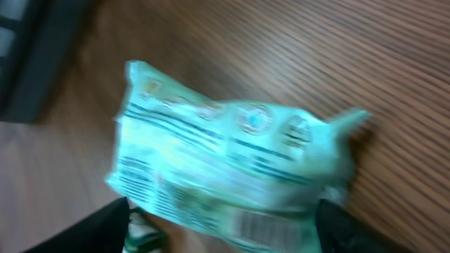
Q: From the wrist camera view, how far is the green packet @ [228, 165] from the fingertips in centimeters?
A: 2.3
